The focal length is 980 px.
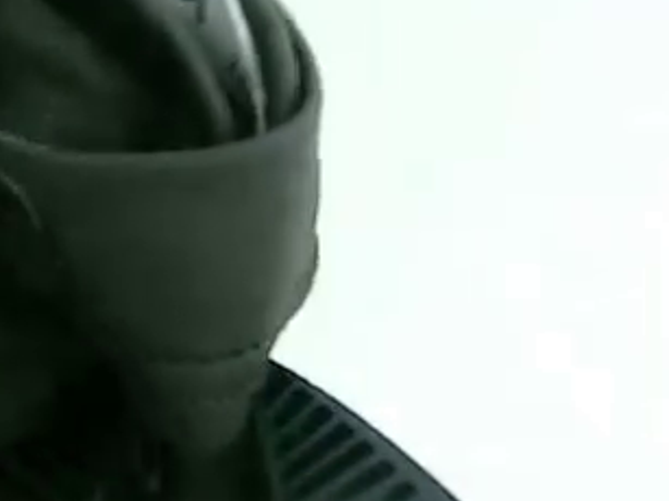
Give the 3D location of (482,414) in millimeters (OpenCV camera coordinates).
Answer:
(25, 28, 172)

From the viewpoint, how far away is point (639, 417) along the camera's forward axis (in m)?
0.175

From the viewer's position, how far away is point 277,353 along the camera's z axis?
0.168 meters

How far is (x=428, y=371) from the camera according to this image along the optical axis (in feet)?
0.559

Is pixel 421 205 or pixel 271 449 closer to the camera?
pixel 271 449

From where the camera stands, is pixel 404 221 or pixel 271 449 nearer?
pixel 271 449

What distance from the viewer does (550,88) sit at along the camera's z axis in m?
0.168

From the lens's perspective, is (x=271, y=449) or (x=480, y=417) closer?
(x=271, y=449)

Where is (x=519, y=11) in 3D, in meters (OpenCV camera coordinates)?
(0.031, -0.040, 0.166)

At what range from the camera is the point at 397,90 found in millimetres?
165

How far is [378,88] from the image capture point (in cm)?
16.5

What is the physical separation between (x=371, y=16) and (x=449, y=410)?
0.068 m

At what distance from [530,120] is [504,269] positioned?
0.025m

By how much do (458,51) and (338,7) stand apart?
0.021m

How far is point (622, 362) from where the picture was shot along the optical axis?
17.4cm

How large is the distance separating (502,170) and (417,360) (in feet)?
0.116

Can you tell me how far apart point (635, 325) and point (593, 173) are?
27 mm

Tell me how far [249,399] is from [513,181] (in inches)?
2.76

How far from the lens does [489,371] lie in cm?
17.2

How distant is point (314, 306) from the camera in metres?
0.167

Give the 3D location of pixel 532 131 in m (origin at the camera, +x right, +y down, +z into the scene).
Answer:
(0.033, -0.020, 0.168)
